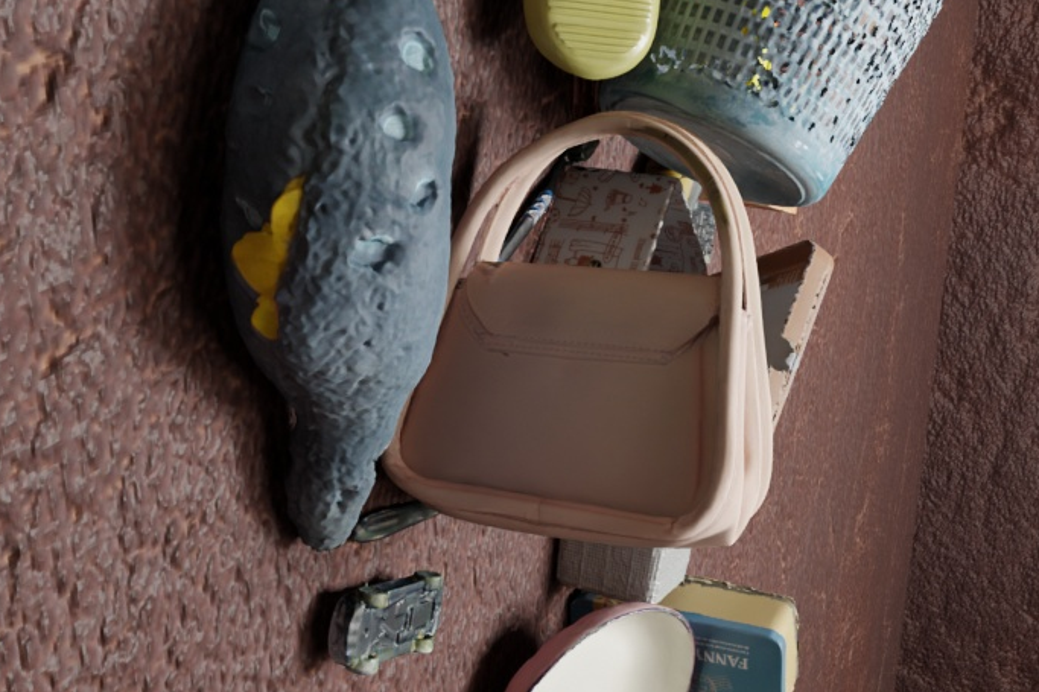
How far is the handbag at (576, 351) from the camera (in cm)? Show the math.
Edges: (601, 111), (598, 544)
Actual size ≈ 23.0 cm
Apparent size = √((601 - 598)² + (544 - 111)²) = 433 px
Focal length ≈ 1400 px
Depth = focal length × actual size / apparent size = 1400 × 23.0 / 433 = 74.4 cm
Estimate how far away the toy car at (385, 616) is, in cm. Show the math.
Edges: (330, 620), (439, 620)
Actual size ≈ 5.7 cm
Apparent size = 439 - 330 = 109 px
Depth = focal length × actual size / apparent size = 1400 × 5.7 / 109 = 73.2 cm
